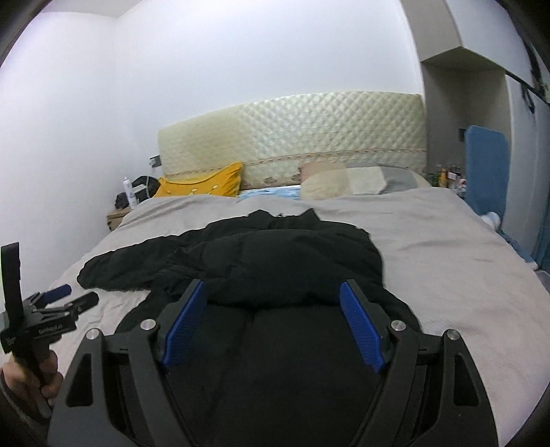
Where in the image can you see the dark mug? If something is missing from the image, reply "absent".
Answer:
absent
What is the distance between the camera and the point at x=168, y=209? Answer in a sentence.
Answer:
The point at x=168, y=209 has a depth from the camera of 99.3 centimetres.
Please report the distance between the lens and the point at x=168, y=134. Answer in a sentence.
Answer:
The z-distance from the camera to the point at x=168, y=134 is 125.1 centimetres.
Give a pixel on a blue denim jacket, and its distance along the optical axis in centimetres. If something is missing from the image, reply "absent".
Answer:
absent
